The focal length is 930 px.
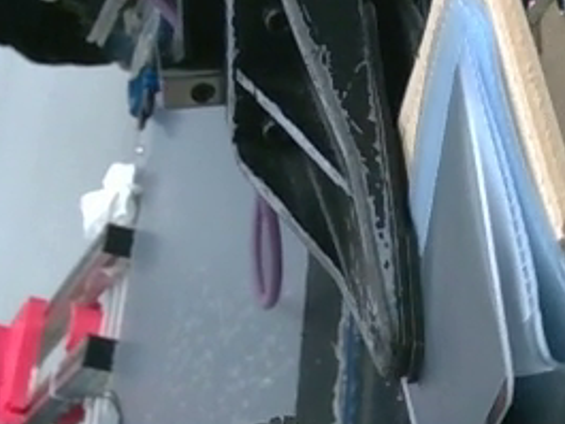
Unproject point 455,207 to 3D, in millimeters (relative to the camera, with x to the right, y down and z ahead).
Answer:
(27, -1, 140)

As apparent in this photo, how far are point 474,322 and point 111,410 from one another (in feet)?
2.305

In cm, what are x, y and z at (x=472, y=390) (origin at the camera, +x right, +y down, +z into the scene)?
(2.7, 2.6, 13.0)

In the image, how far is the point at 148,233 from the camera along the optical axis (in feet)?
2.776

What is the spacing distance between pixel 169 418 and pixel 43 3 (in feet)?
4.782

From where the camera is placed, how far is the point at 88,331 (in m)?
0.932

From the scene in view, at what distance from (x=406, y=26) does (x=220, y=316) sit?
1.401 feet

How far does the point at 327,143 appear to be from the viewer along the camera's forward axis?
19.3 centimetres

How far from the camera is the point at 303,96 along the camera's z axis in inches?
7.99

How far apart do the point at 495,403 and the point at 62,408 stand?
35.87 inches

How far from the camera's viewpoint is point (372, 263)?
177mm

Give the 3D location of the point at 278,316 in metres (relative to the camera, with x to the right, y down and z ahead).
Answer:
(-0.001, 0.056, 0.498)

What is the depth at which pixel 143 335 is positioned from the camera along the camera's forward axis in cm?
76.0

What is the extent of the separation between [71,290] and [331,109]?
0.840 metres

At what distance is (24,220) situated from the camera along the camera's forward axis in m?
3.036

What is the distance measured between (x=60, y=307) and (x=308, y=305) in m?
0.619

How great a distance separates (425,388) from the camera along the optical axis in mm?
166

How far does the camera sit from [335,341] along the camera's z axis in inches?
16.56
